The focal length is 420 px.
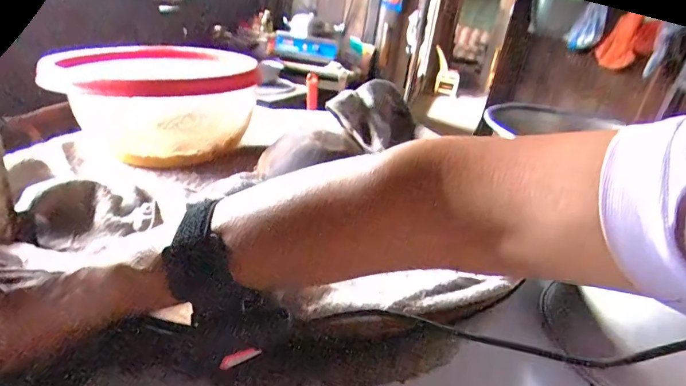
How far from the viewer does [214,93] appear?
0.49 m

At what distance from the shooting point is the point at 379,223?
0.22m

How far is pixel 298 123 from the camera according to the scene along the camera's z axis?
0.84m

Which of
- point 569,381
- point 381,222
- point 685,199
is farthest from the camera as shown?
point 569,381

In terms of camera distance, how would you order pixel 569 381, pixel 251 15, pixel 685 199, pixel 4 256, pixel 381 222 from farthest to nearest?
1. pixel 251 15
2. pixel 569 381
3. pixel 4 256
4. pixel 381 222
5. pixel 685 199

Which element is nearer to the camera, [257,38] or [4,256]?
[4,256]

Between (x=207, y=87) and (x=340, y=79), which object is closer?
(x=207, y=87)

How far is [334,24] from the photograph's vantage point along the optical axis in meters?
2.57

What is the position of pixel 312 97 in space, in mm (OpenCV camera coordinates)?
(-65, -203, 882)

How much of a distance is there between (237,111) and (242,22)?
2207 mm

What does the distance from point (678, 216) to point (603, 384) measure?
0.28m

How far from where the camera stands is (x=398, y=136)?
75.1 centimetres

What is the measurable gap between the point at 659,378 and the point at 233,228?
1.221 feet

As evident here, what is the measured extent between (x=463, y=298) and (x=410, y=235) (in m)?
0.12

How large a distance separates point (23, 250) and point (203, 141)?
9.45 inches

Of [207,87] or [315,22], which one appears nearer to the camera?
[207,87]

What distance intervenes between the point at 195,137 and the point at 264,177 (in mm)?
126

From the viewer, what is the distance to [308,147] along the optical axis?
0.42 meters

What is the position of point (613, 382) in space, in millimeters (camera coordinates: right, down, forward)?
(235, 164, 361)

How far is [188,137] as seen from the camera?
492 millimetres

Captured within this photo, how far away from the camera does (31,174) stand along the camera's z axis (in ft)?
1.42

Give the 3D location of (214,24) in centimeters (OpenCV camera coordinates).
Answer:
(-74.6, -97.6, 240.9)

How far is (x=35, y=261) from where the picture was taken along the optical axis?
0.27 m
